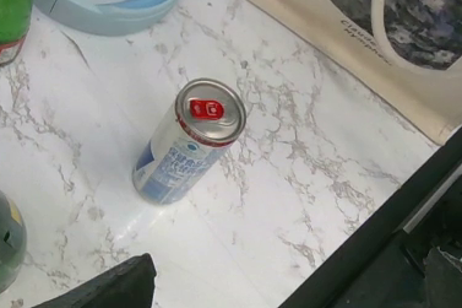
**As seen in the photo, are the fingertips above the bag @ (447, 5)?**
No.

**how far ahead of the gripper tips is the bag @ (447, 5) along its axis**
372 mm more.

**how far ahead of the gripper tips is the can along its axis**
175 mm more.

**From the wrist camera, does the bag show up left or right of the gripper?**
Right for the bag.

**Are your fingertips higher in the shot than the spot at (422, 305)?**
Yes.

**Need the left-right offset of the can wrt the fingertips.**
59 mm left, approximately.

